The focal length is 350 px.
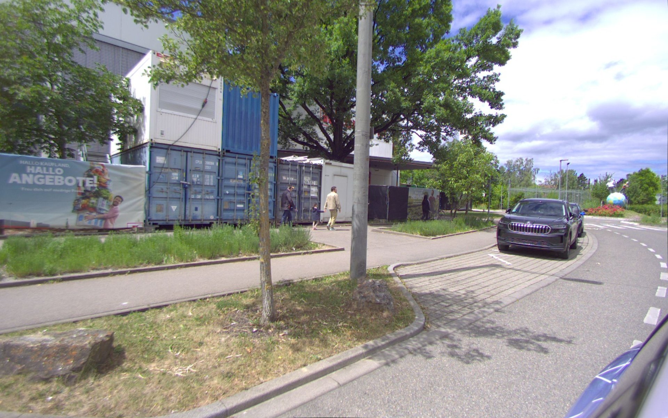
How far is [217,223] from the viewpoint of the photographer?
12627 millimetres

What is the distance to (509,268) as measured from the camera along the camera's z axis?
7.79 m

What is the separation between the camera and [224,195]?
12.9 m

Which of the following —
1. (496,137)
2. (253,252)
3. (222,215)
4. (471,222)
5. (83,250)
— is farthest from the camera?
(496,137)

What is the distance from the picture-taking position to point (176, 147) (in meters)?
11.6

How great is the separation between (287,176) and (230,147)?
2801mm

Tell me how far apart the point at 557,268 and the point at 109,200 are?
39.8 feet

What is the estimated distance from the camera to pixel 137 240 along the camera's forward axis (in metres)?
7.34

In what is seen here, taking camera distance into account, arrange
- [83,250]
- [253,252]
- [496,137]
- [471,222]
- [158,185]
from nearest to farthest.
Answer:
[83,250], [253,252], [158,185], [471,222], [496,137]

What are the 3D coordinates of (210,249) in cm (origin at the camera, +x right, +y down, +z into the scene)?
(-238, 85, 691)

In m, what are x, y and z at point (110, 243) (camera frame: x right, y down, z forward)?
(-4.18, 0.70, 6.58)

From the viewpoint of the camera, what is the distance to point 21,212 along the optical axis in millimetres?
9009

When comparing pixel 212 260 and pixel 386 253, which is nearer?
pixel 212 260

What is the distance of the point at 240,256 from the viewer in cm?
705

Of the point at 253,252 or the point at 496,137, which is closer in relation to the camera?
the point at 253,252

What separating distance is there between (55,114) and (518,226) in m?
14.8

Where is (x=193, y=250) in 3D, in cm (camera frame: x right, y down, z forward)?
(-281, 91, 715)

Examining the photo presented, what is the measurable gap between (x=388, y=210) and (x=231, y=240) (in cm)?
1237

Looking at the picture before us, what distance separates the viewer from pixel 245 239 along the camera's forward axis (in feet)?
25.3

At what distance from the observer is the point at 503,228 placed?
10.3 m

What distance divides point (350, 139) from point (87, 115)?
1600cm

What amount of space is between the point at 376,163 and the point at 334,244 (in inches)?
1019

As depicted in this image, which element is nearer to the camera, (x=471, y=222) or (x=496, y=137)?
(x=471, y=222)
